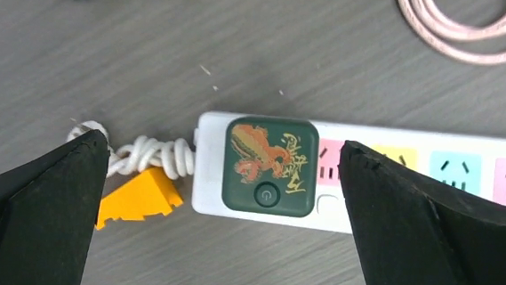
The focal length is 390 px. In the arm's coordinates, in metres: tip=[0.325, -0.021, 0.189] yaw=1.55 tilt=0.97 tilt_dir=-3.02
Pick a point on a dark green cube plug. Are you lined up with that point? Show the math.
Dark green cube plug: at (270, 166)
Where the gripper would land if lowered straight down: (254, 140)
Gap right in the image ≈ 0.009 m
Gap up in the image ≈ -0.015 m
Image right, in the arm's axes = (cos(yaw), sin(yaw)) = (cos(1.55), sin(1.55)) = (0.021, 1.000)
Image up, in the arm's axes = (-sin(yaw), cos(yaw)) = (-1.000, 0.021)
Move = gap right × image right + gap up × image up = 0.009 × (0.021, 1.000) + (-0.015) × (-1.000, 0.021) = (0.015, 0.009) m
Target = tip + move = (0.325, -0.021) + (0.015, 0.009) = (0.340, -0.012) m
Length of the move = √(0.015² + 0.009²) = 0.017 m
Lined up (within 0.02 m)? 0.017 < 0.02, so yes
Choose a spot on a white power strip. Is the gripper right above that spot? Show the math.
White power strip: at (477, 168)
Where the gripper would land if lowered straight down: (254, 140)
Gap right in the image ≈ 0.145 m
Gap up in the image ≈ -0.021 m
Image right, in the arm's axes = (cos(yaw), sin(yaw)) = (cos(1.55), sin(1.55)) = (0.021, 1.000)
Image up, in the arm's axes = (-sin(yaw), cos(yaw)) = (-1.000, 0.021)
Move = gap right × image right + gap up × image up = 0.145 × (0.021, 1.000) + (-0.021) × (-1.000, 0.021) = (0.024, 0.145) m
Target = tip + move = (0.325, -0.021) + (0.024, 0.145) = (0.349, 0.124) m
Length of the move = √(0.024² + 0.145²) = 0.147 m
Lined up (within 0.02 m)? 0.147 ≥ 0.02, so no
